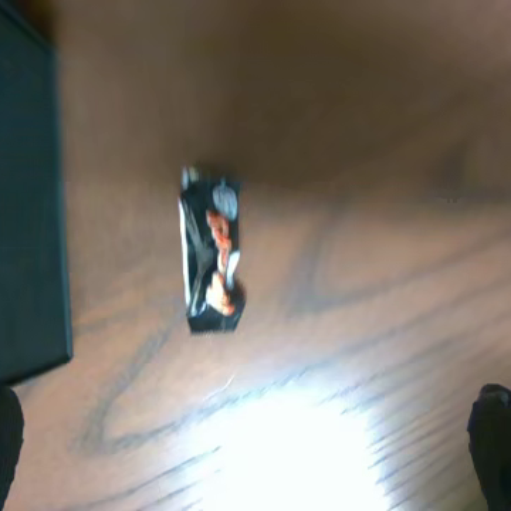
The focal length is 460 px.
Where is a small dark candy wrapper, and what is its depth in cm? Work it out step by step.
Location: (209, 198)
Endpoints: (208, 179), (216, 331)
Apparent size = √((216 - 208)² + (331 - 179)²) = 152 px
Actual size ≈ 7.7 cm
Distance = focal length · actual size / apparent size = 460 · 7.7 / 152 = 23.3 cm
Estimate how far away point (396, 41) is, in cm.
24.6
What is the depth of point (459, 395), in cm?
23.7
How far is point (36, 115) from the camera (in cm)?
23.9
